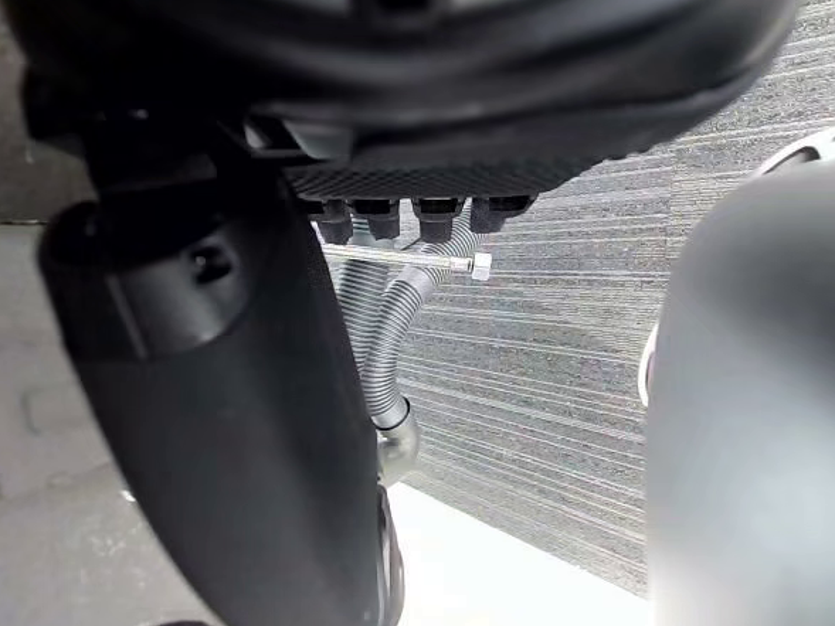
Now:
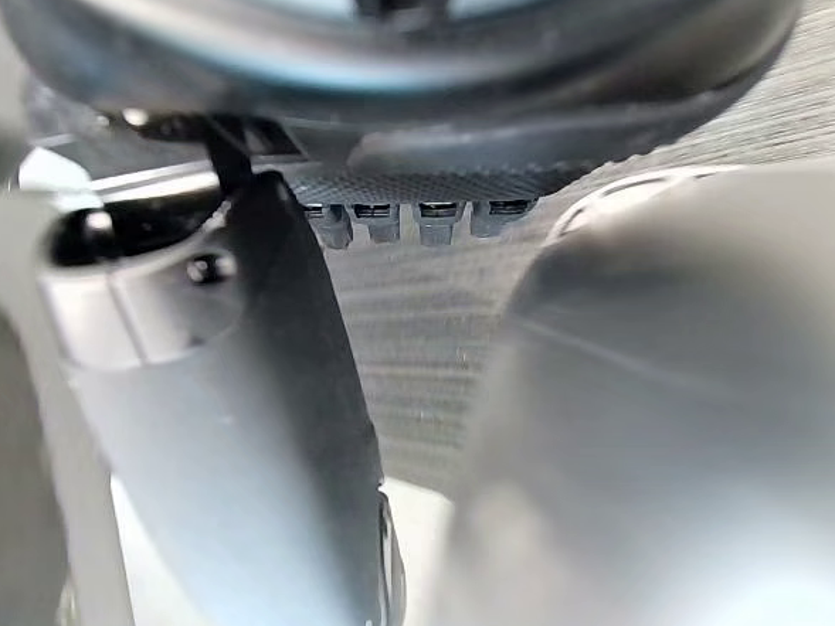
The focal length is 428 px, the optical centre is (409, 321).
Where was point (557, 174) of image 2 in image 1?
on the gripper
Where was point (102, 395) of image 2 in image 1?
moved
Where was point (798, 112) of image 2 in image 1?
out of view
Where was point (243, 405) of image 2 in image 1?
moved
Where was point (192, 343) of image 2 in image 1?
moved
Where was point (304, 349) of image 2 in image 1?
on the gripper
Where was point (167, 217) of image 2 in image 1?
on the gripper
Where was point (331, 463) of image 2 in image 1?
on the gripper
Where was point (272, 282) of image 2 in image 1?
on the gripper
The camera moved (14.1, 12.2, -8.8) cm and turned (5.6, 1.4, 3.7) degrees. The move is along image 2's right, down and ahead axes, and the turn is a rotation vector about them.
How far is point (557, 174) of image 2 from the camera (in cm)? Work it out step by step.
Match in image 1: it moves with the camera, so can't triangulate
Estimated depth ≈ 7.3 cm
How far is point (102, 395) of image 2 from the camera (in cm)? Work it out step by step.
Match in image 1: it moved, so can't triangulate
Estimated depth ≈ 5.2 cm
